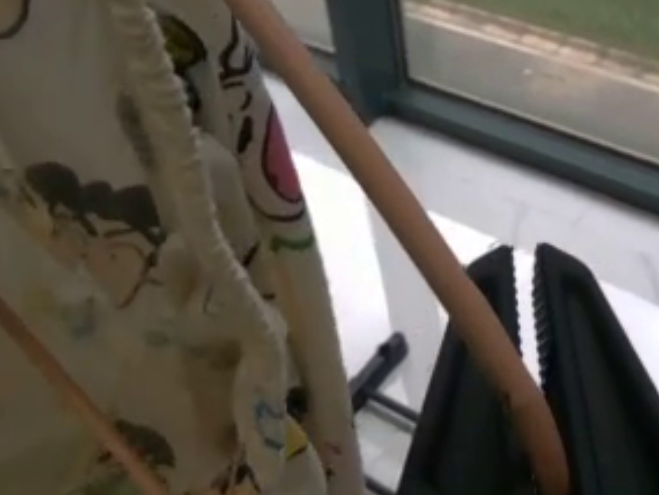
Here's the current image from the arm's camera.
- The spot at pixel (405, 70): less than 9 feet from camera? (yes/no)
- Yes.
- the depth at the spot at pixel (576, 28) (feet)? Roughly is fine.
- 5 feet.
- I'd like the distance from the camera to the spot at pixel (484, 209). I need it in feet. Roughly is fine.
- 5 feet.
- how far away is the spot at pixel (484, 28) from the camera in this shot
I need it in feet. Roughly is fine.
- 5 feet.
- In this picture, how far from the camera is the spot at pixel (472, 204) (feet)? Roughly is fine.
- 5 feet.
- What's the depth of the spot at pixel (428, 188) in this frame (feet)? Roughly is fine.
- 5 feet.
